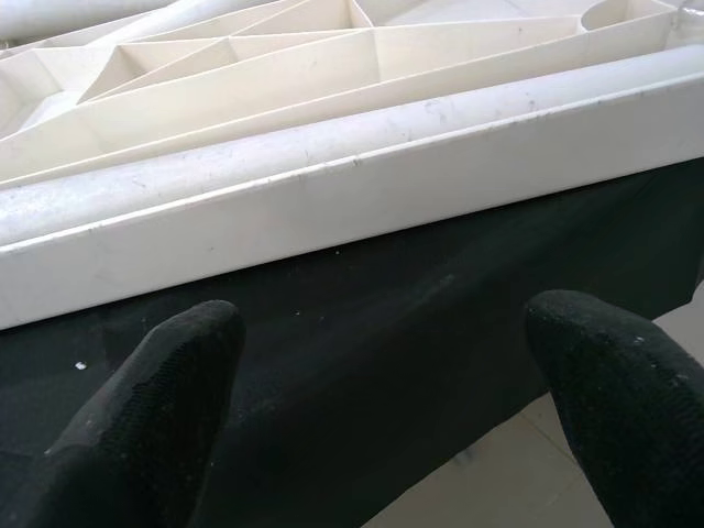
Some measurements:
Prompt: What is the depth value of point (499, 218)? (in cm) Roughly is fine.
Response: Depth: 18 centimetres.

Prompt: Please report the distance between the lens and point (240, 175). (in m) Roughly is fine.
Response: I'd estimate 0.15 metres.

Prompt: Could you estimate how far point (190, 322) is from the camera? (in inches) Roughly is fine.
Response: Close to 3 inches.

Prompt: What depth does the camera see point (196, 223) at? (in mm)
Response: Depth: 158 millimetres.

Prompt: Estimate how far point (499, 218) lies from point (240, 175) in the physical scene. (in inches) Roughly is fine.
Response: Roughly 4 inches in a straight line.

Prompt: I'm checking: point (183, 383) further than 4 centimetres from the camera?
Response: yes

